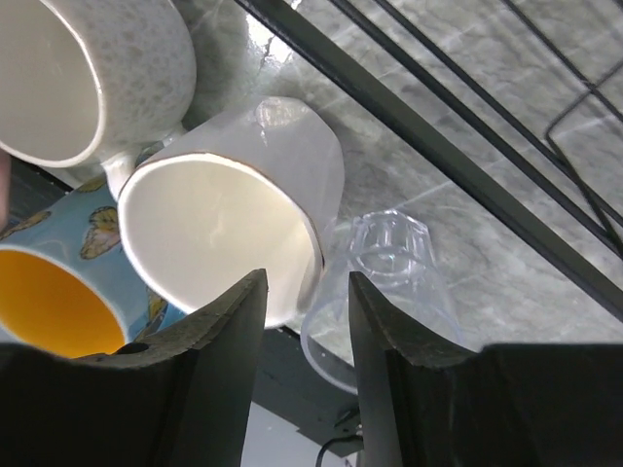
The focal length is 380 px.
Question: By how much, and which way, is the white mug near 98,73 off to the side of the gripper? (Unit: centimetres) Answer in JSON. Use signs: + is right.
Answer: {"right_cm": -8.0}

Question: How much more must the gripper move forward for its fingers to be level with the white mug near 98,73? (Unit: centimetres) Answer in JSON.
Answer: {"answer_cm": 5.9}

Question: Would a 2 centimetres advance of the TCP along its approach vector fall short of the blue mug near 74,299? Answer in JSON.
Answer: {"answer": true}

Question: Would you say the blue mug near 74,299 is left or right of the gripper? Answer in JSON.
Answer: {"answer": "left"}

